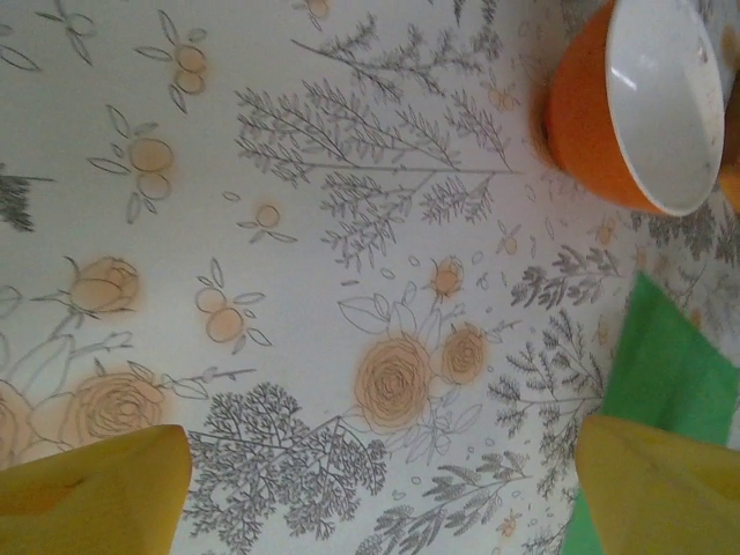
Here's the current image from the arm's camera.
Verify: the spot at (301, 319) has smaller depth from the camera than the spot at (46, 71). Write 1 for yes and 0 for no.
0
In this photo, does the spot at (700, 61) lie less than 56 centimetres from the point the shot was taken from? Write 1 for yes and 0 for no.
1
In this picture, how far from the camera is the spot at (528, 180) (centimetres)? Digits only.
24.8
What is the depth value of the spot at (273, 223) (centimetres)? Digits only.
16.8
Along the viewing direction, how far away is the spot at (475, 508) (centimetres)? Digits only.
22.1
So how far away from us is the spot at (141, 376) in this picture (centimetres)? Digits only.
14.4
